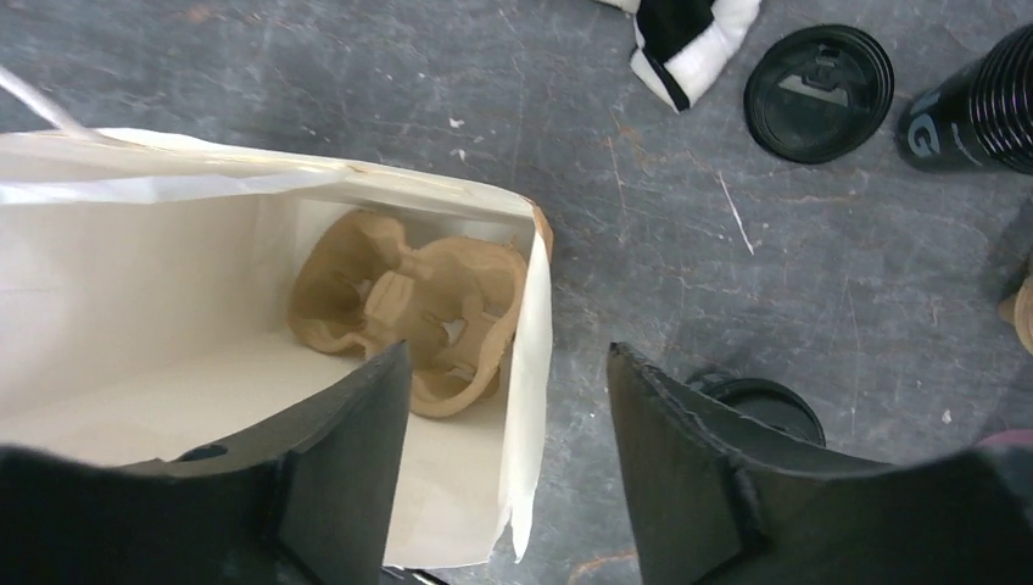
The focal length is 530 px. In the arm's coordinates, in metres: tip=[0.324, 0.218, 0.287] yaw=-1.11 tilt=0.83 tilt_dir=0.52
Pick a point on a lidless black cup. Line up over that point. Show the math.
Lidless black cup: pixel (966, 122)
Going straight down, the gripper lands at: (534, 295)
Error right in the picture ≈ 0.262 m
Error up in the picture ≈ 0.112 m
Picture right, in the arm's axes = (cos(yaw), sin(yaw)) = (cos(-1.11), sin(-1.11)) = (0.445, -0.896)
Picture up, in the arm's axes = (-sin(yaw), cos(yaw)) = (0.896, 0.445)
Move = error right * picture right + error up * picture up = 0.262 * (0.445, -0.896) + 0.112 * (0.896, 0.445) = (0.217, -0.185) m
Target = tip + move = (0.324, 0.218) + (0.217, -0.185) = (0.541, 0.033) m
Distance to move = sqrt(0.217^2 + (-0.185)^2) = 0.285 m
Lined up before moving (within 0.02 m)? 0.285 >= 0.02, so no
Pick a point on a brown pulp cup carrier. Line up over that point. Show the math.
Brown pulp cup carrier: pixel (381, 293)
Going straight down, the gripper lands at: (534, 295)
Error right in the picture ≈ -0.098 m
Error up in the picture ≈ 0.006 m
Picture right, in the arm's axes = (cos(yaw), sin(yaw)) = (cos(-1.11), sin(-1.11)) = (0.445, -0.896)
Picture up, in the arm's axes = (-sin(yaw), cos(yaw)) = (0.896, 0.445)
Move = error right * picture right + error up * picture up = -0.098 * (0.445, -0.896) + 0.006 * (0.896, 0.445) = (-0.038, 0.090) m
Target = tip + move = (0.324, 0.218) + (-0.038, 0.090) = (0.286, 0.308) m
Distance to move = sqrt((-0.038)^2 + 0.090^2) = 0.098 m
Lined up before moving (within 0.02 m)? 0.098 >= 0.02, so no
